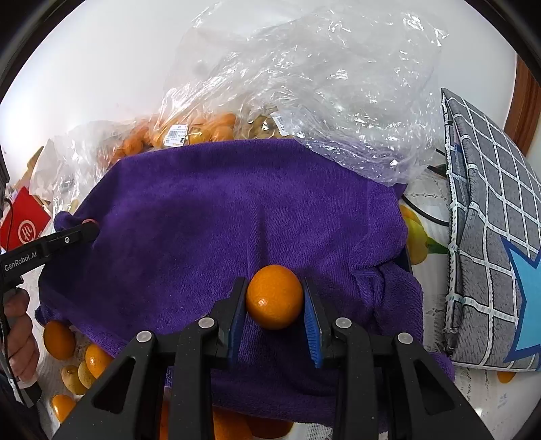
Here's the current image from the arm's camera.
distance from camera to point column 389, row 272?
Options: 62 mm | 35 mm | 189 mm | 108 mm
108 mm
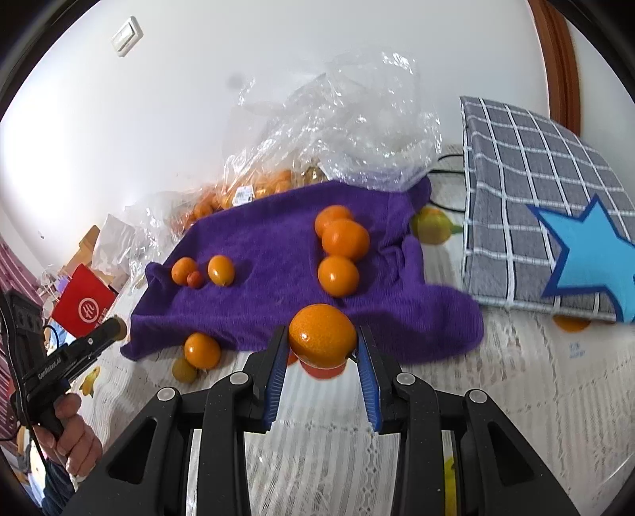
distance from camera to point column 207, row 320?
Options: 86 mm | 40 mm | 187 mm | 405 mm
187 mm
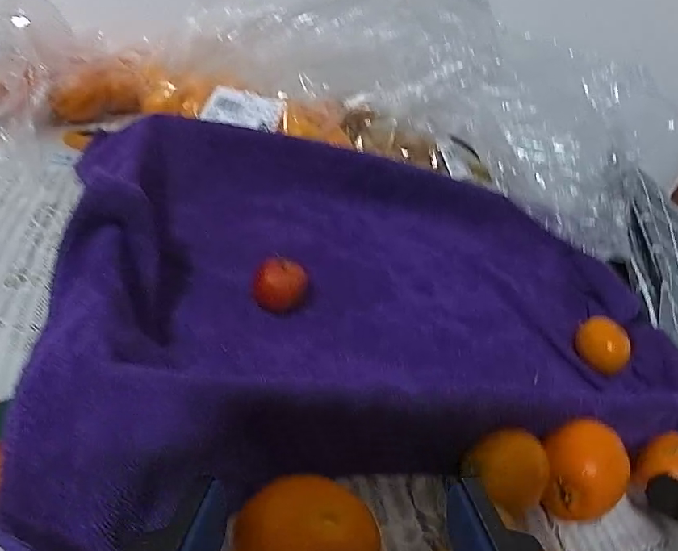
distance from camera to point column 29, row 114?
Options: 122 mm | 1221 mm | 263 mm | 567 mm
263 mm
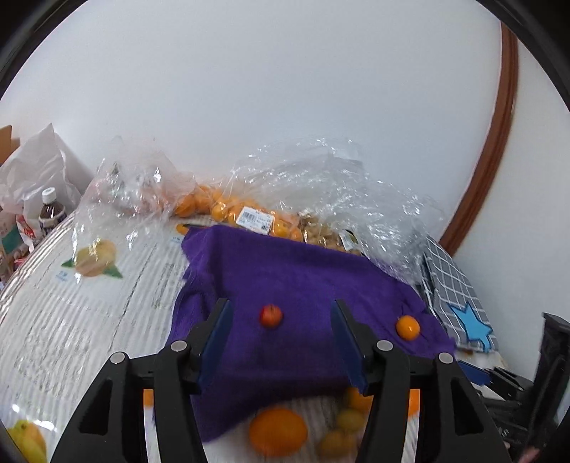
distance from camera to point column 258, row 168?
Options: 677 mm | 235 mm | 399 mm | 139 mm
399 mm
